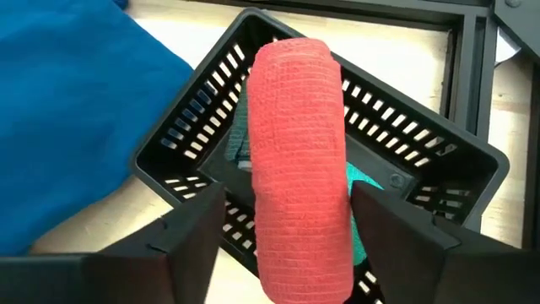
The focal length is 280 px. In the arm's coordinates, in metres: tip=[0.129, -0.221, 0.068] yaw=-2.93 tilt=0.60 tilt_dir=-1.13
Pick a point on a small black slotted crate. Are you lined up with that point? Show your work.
Small black slotted crate: pixel (202, 118)
Where the gripper would land if lowered straight down: (295, 197)
Gap right in the image ≈ -0.059 m
Gap up in the image ≈ 0.050 m
Image right, in the arm's axes = (cos(yaw), sin(yaw)) = (cos(-2.93), sin(-2.93)) = (-0.978, -0.210)
Image up, in the arm's axes = (-sin(yaw), cos(yaw)) = (0.210, -0.978)
Move = gap right * image right + gap up * image up = -0.059 * (-0.978, -0.210) + 0.050 * (0.210, -0.978) = (0.068, -0.037) m
Target = tip + move = (0.129, -0.221) + (0.068, -0.037) = (0.197, -0.258) m
Distance to move = sqrt(0.068^2 + (-0.037)^2) = 0.077 m
Lined up (within 0.02 m)? 0.077 >= 0.02, so no
